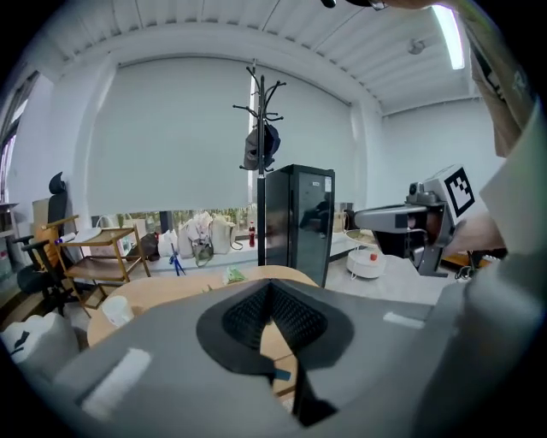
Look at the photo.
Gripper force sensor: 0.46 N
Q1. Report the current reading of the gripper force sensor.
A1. The gripper force sensor reads 0.46 N.

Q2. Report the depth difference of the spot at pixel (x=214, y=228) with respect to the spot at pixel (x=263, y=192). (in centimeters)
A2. Approx. 24.5 centimeters

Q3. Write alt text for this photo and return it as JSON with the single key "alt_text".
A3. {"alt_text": "Wide-angle view from a gripper camera of a bright room with a coat rack, a dark glass-fronted cabinet, a shelved cart and large pale window blinds."}

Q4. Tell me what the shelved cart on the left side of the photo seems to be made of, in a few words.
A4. Wood, by the look of it

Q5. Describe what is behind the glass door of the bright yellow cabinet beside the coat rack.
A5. The cabinet beside the coat rack is black or dark grey rather than bright yellow, and its dark, reflective door makes the contents hard to see.

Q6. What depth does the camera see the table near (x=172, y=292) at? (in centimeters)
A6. Approx. 45.9 centimeters

